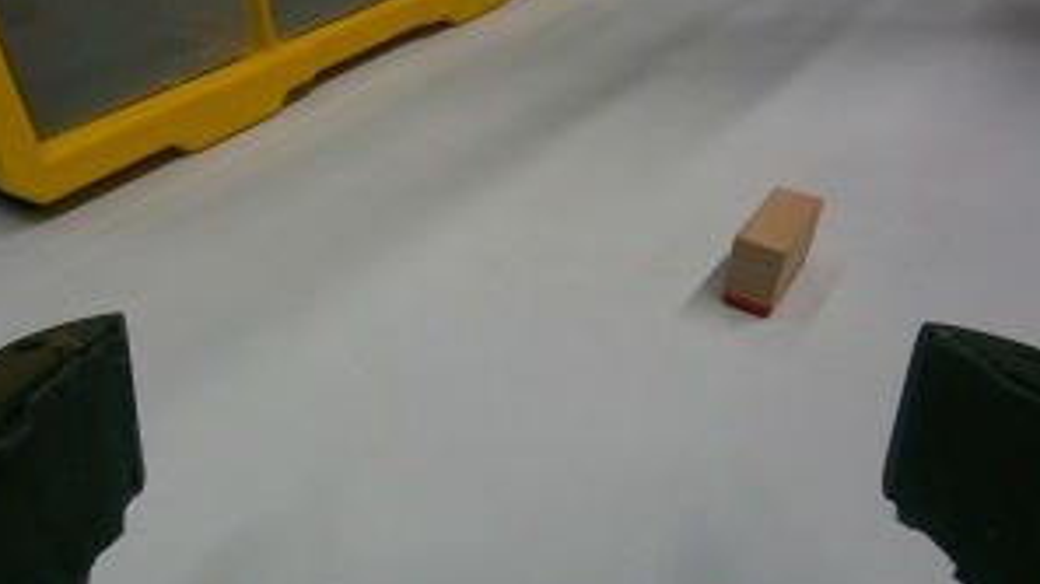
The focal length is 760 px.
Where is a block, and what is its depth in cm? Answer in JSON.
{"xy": [772, 253], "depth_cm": 21.4}
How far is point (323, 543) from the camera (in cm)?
17.4
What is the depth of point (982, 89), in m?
0.35
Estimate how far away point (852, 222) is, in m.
0.27
